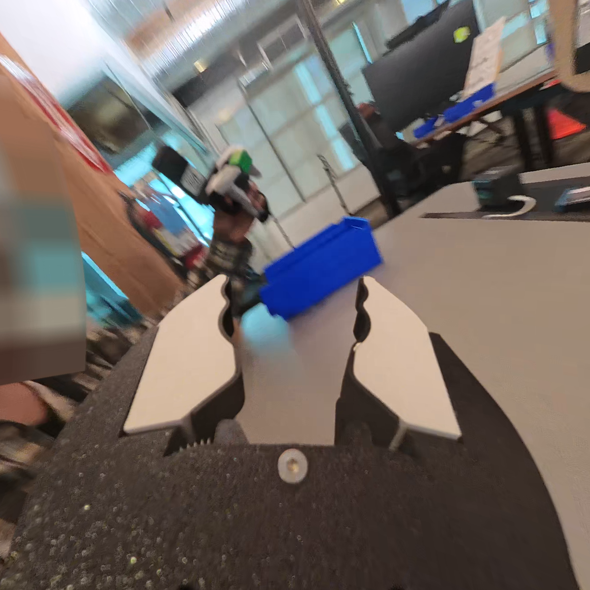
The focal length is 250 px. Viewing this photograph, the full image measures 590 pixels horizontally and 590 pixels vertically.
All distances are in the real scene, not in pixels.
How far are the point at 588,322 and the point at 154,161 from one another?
1.808ft

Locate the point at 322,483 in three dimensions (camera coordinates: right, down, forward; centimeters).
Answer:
(0.5, 3.6, 4.7)

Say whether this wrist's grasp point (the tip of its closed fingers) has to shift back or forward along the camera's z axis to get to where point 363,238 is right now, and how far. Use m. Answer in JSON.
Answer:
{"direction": "forward", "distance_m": 0.381}

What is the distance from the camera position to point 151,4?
78.47 inches

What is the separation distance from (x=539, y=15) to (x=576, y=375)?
778.6 centimetres

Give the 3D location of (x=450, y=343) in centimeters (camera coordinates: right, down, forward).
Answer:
(17.5, 5.4, 27.8)

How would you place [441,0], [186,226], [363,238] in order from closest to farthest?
1. [363,238]
2. [186,226]
3. [441,0]

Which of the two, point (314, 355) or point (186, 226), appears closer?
point (314, 355)

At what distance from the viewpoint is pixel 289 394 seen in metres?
0.362

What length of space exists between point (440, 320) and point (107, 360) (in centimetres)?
49.3

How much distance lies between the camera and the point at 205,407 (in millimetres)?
64

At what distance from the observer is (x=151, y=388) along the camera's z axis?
6.8cm

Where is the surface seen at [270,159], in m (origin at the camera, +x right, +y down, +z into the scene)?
(-0.484, -2.657, 4.848)

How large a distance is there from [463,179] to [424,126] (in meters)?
1.033

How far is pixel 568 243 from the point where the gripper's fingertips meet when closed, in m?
0.372

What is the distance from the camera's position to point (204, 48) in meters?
2.642

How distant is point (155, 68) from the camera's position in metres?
2.537

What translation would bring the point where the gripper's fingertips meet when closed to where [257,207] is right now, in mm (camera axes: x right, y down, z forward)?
(-68, -147, 301)

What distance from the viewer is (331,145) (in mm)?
4879

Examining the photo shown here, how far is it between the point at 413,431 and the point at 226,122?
564.8 centimetres

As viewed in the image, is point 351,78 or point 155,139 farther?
point 351,78

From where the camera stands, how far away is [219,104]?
4335 millimetres

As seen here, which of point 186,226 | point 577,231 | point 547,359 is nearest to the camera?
point 547,359

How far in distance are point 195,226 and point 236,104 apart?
2.268m

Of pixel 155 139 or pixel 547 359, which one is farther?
pixel 155 139

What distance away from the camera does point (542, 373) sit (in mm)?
203

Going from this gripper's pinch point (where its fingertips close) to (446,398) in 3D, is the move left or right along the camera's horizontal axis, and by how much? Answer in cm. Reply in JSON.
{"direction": "right", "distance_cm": 4.1}
